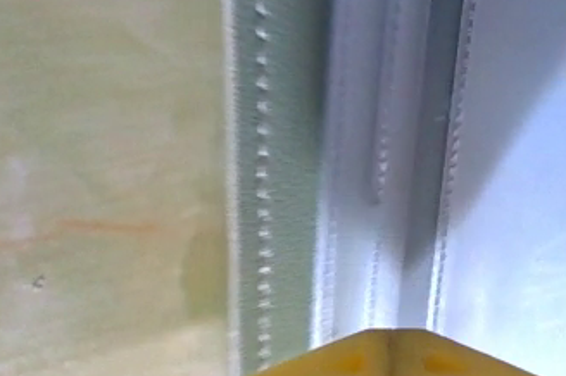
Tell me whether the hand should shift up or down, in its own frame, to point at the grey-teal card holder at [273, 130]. up
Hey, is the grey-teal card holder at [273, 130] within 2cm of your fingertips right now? no
